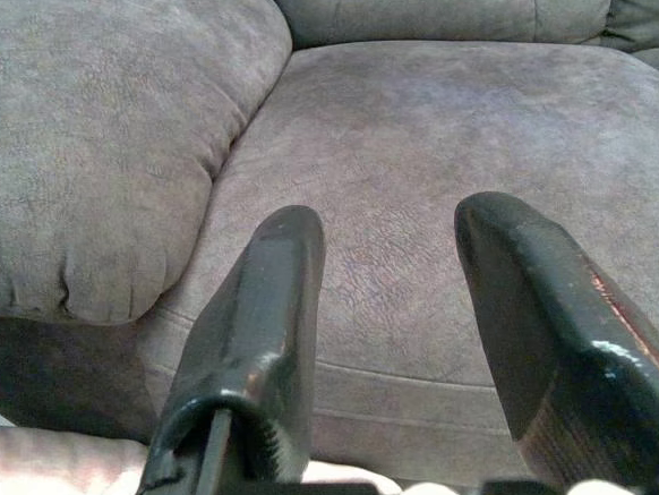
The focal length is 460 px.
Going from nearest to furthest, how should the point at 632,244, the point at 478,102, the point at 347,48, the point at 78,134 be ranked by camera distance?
1. the point at 78,134
2. the point at 632,244
3. the point at 478,102
4. the point at 347,48

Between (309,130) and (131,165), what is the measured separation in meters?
0.17

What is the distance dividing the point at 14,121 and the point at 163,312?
13.7cm

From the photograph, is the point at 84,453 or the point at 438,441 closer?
the point at 438,441

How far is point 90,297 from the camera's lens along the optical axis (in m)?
0.24

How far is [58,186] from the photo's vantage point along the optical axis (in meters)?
0.24

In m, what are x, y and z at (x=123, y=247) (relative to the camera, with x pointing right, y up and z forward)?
(-0.114, 0.000, 0.254)

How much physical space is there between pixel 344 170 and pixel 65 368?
26.3cm

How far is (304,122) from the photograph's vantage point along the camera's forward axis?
412mm

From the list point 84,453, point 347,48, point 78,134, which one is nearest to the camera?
point 78,134

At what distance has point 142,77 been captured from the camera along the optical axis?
31.2 centimetres

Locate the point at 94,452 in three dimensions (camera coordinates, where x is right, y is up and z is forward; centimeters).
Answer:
(-19.1, -16.6, 37.4)

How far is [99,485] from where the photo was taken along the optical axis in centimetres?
33.5

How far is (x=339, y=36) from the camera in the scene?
0.61 meters

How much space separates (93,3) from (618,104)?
45.4 centimetres

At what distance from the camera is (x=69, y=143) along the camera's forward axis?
24.9cm

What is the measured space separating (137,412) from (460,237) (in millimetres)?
363

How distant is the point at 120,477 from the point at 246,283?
35.3 cm

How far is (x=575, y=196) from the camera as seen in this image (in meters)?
0.33

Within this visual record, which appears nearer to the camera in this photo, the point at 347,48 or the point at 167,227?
the point at 167,227

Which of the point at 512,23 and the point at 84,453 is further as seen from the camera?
the point at 512,23

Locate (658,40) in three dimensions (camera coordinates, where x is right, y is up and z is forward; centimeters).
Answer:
(43.5, 27.4, 60.4)

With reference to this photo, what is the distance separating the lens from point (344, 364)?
0.29 metres
